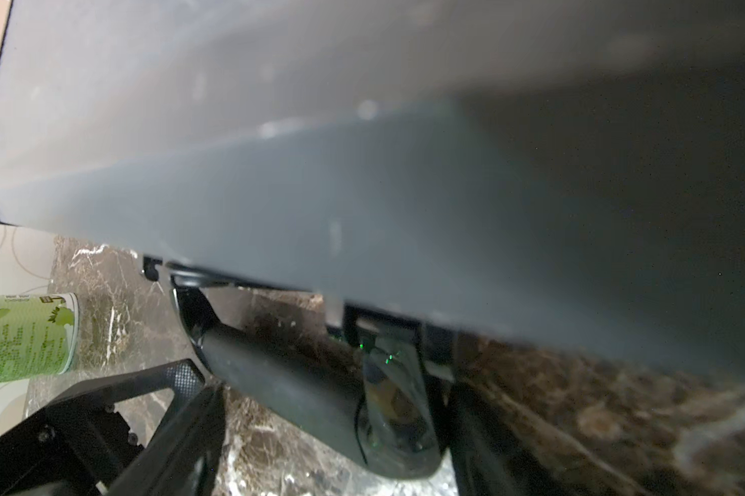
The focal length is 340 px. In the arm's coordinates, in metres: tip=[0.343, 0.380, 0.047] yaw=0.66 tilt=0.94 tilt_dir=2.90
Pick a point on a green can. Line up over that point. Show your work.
Green can: pixel (25, 344)
Where the gripper would land: (359, 392)
Offset right in the picture ≈ -0.354 m
Offset up in the picture ≈ -0.017 m (measured in the arm's xy plane; from this camera angle, the point appears above the landing spot)
Picture right, in the arm's axes = (cos(yaw), sin(yaw)) = (cos(0.66), sin(0.66)) = (0.790, 0.613)
Picture up, in the arm's axes = (-sin(yaw), cos(yaw)) = (-0.613, 0.790)
Move = offset right × picture right + offset up × picture up = -0.354 × (0.790, 0.613) + (-0.017) × (-0.613, 0.790) = (-0.269, -0.230) m
Goal = tip + move = (0.343, 0.380) + (-0.269, -0.230) = (0.074, 0.150) m
Length of the move = √((-0.269)² + (-0.230)²) = 0.354 m
Lined up before moving (within 0.02 m)? 0.354 ≥ 0.02, so no
